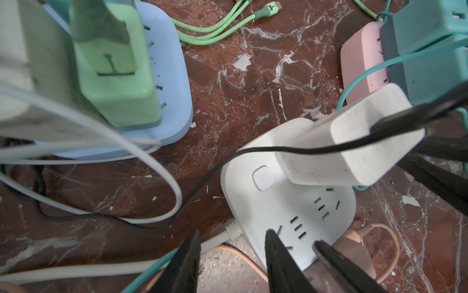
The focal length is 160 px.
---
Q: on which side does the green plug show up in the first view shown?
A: left
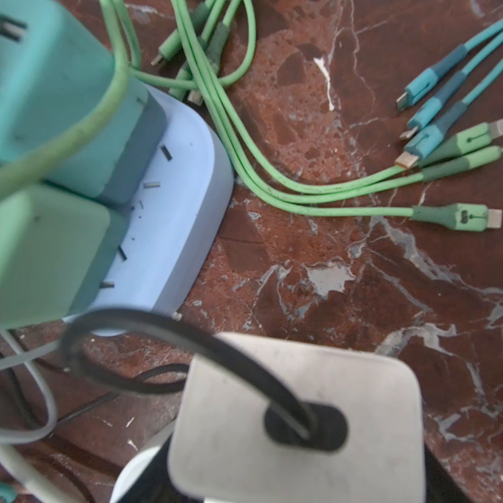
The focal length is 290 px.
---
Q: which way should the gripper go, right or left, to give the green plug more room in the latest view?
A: left
